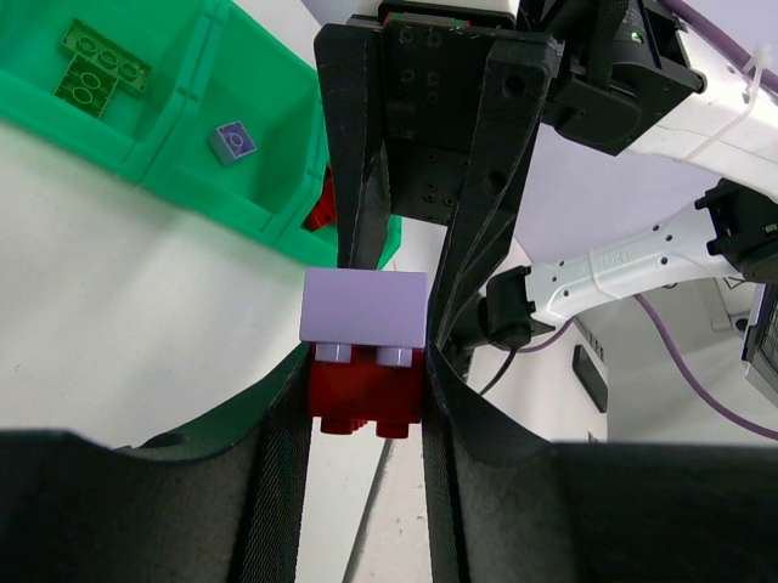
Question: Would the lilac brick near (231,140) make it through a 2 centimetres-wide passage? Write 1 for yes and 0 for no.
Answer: 0

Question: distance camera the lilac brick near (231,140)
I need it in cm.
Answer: It's roughly 44.8 centimetres from the lens.

